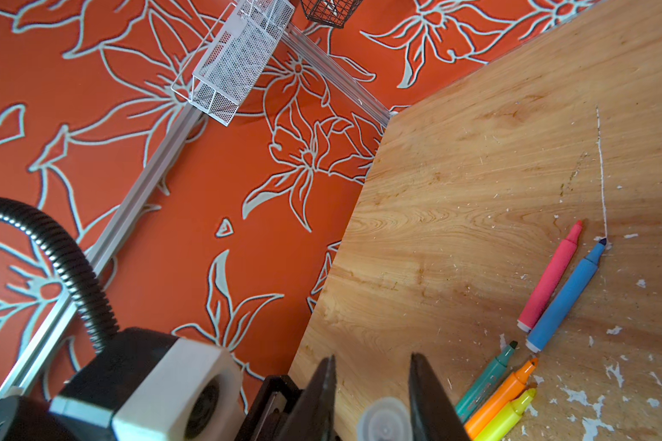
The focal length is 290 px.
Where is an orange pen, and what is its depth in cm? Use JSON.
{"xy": [514, 383], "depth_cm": 27.6}
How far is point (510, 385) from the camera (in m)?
0.277
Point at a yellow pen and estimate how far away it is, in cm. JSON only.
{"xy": [508, 415], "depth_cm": 26.7}
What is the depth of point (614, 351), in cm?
24.1
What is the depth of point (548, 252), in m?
0.320
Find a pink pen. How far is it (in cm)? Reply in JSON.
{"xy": [537, 304], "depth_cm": 29.5}
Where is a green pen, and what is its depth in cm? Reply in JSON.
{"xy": [486, 383], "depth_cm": 29.8}
